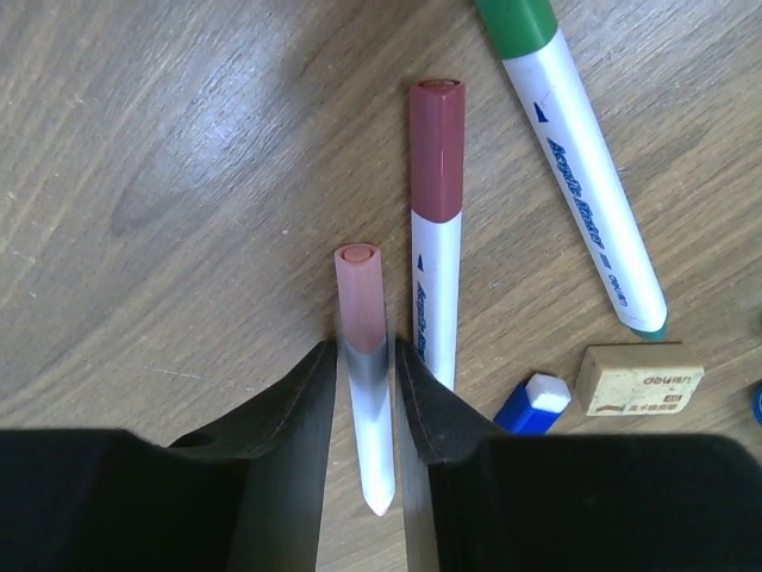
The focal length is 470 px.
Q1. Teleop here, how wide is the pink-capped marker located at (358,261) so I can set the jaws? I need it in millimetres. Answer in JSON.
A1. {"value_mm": 12}

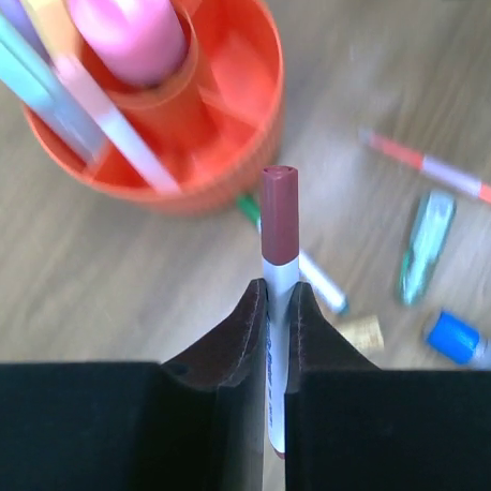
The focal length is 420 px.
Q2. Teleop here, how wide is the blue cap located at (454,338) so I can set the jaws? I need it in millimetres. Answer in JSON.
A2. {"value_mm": 33}

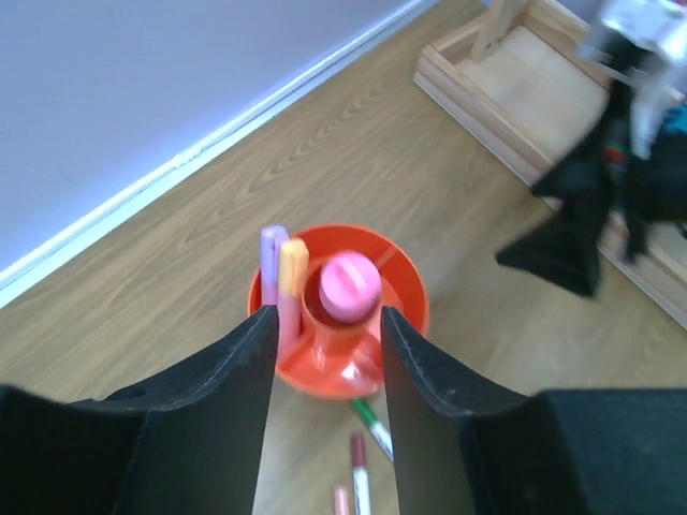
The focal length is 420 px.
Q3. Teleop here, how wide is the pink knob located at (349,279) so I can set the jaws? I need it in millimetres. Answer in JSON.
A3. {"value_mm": 47}

